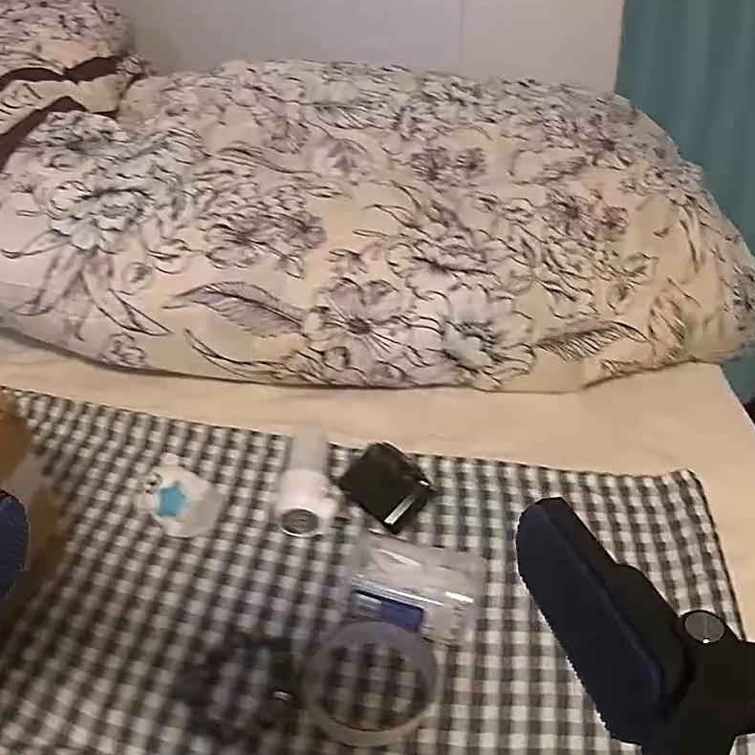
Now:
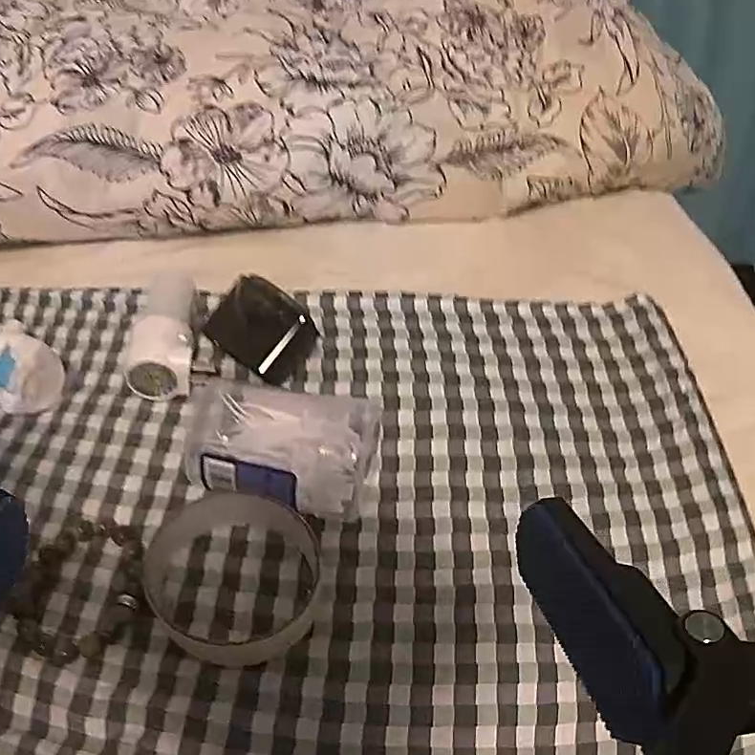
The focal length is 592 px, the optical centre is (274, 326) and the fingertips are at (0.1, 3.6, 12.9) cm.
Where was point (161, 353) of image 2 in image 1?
[308, 501]
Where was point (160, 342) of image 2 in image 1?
[308, 492]
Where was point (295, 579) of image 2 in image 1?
[411, 684]
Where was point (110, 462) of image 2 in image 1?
[262, 585]
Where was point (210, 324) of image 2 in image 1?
[345, 478]
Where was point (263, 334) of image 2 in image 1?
[391, 493]
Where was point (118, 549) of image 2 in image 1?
[271, 656]
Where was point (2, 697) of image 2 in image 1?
out of view
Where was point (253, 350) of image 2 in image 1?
[382, 505]
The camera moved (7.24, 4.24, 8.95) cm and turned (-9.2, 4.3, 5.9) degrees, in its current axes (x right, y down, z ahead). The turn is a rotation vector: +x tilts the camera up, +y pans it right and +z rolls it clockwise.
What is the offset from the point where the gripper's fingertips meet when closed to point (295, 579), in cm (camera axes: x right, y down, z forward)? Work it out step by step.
In image 1: (411, 684)
Lens distortion: too large to triangulate
Estimated depth: about 27.0 cm
Right of the camera: about 1.1 cm
Down from the camera: about 12.3 cm
Offset = (right, down, depth) - fingertips = (1.1, 12.3, 27.0) - (0.1, 3.6, 12.9) = (1.0, 8.7, 14.1) cm
Between the fingers? no
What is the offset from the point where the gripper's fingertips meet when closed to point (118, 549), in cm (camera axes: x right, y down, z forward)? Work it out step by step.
In image 1: (271, 656)
Lens distortion: too large to triangulate
Estimated depth: about 28.7 cm
Right of the camera: about -8.2 cm
Down from the camera: about 11.7 cm
Offset = (right, down, depth) - fingertips = (-8.2, 11.7, 28.7) - (0.1, 3.6, 12.9) = (-8.3, 8.1, 15.8) cm
Between the fingers? no
